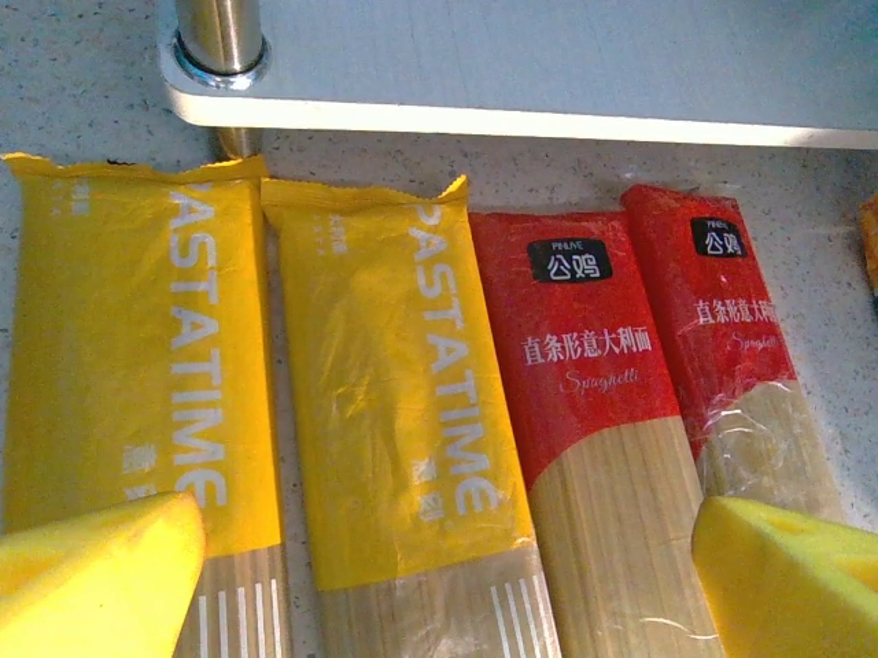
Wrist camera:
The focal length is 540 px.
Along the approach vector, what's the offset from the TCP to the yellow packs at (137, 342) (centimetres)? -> 8.8 cm
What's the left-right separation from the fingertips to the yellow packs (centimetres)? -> Left 10.4 cm
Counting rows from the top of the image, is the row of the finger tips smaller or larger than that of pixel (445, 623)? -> Smaller
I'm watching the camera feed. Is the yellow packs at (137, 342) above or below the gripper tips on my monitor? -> Above
